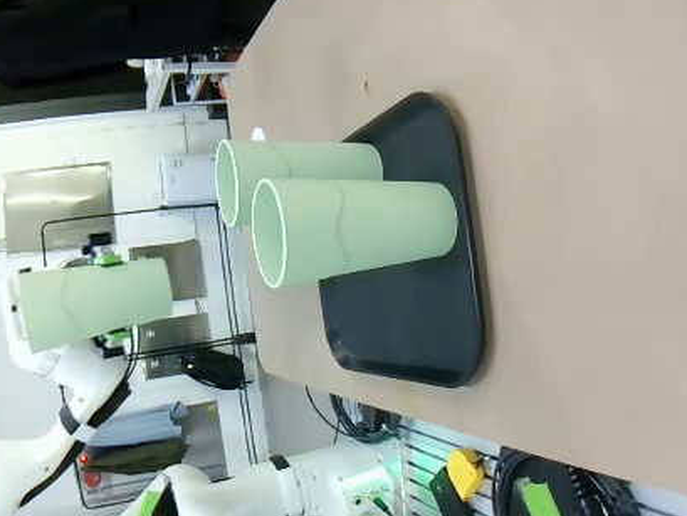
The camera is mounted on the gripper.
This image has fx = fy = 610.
Depth estimate for the tray at (405,316), please. (in metres) Leave out the unit.
0.610
How far is point (299,252) from me, looking through this camera? (in metres) Leave out the unit.
0.446
Point (261,486) and the tray at (405,316): distance? (in metres) Leave out the unit.
0.495
Compute the depth of point (662,459) in camera coordinates. (in metres) Leave out the unit.
0.322
What's the distance to point (445,110) from the camera position? (in metres) Leave out the unit.
0.498
Quick one: depth of point (511,444)? (in metres) Leave out the unit.
0.465
How far does point (553,367) lie from the point of view of this shot? (in metres) Leave out the unit.
0.416
Pick the farther one: point (261,486) or point (644,162).
point (261,486)
